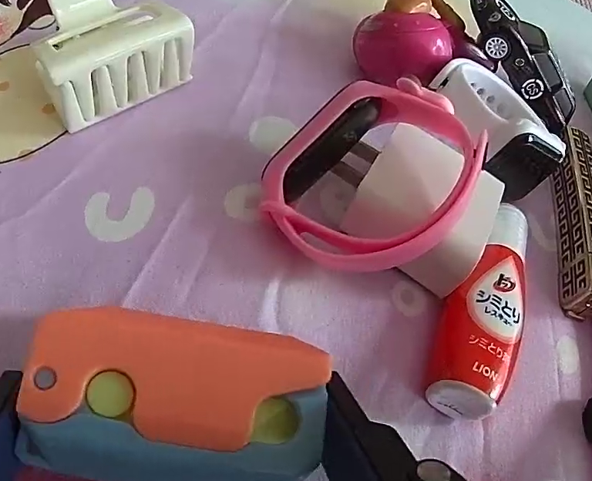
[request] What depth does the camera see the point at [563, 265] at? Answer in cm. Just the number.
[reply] 16.6
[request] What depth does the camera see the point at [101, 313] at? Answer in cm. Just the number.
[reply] 9.8
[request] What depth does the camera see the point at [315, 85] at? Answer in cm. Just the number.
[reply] 18.0
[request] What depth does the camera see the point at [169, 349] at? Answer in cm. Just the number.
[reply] 9.8
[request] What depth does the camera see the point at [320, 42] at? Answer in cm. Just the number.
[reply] 19.4
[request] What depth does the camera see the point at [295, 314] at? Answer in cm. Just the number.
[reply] 13.2
